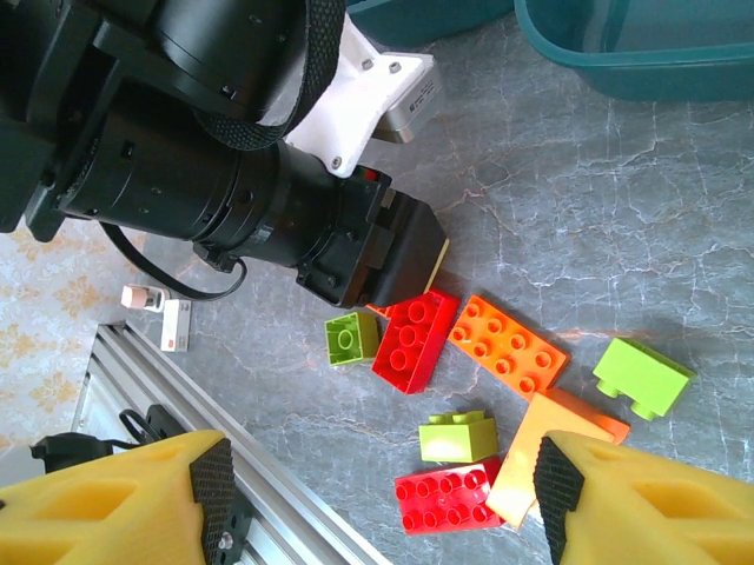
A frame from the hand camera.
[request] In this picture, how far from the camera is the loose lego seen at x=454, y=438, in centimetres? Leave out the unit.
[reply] 24.2
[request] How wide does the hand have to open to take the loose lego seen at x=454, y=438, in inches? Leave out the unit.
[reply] 1.0
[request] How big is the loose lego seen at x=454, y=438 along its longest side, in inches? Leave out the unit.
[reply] 1.7
